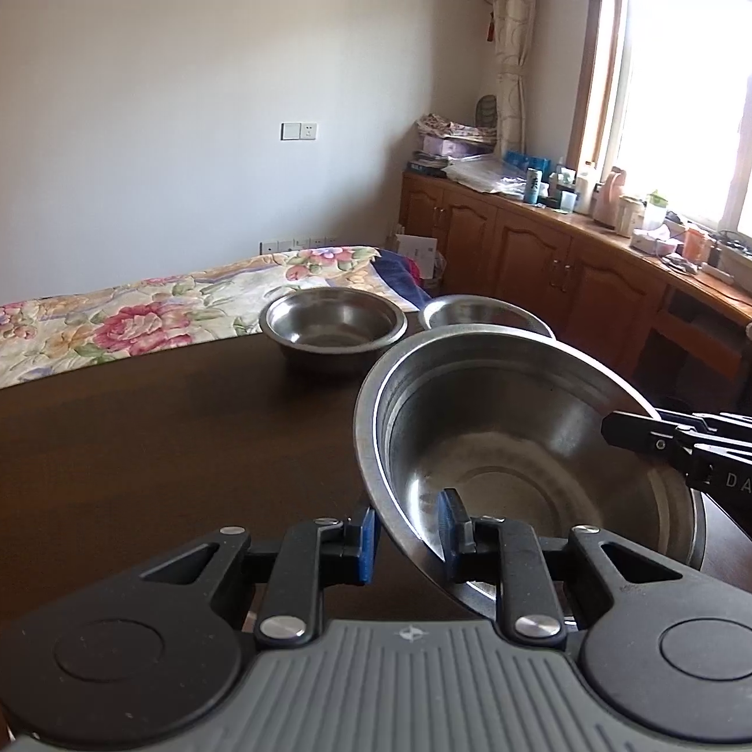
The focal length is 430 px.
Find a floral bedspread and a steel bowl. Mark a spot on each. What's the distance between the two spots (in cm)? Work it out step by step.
Floral bedspread: pixel (166, 319), depth ≈ 93.8 cm
Steel bowl: pixel (327, 330), depth ≈ 40.9 cm
Difference across the image ≈ 55.4 cm
Depth difference = 93.8 - 40.9 = 52.9 cm
Distance = sqrt(difference across the image^2 + depth difference^2) = sqrt(55.4^2 + 52.9^2) = 76.6 cm
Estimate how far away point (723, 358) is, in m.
0.951
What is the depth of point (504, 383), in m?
0.221
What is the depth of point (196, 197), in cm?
161.7
